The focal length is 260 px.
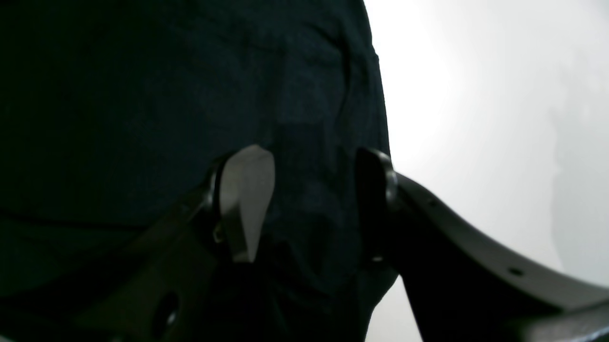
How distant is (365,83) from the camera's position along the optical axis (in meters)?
0.191

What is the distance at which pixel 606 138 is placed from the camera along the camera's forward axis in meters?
0.281

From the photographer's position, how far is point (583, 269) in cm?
25.4

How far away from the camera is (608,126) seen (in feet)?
0.930

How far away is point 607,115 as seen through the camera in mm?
285

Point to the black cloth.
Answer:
(142,95)

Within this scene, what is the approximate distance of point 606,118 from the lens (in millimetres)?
284
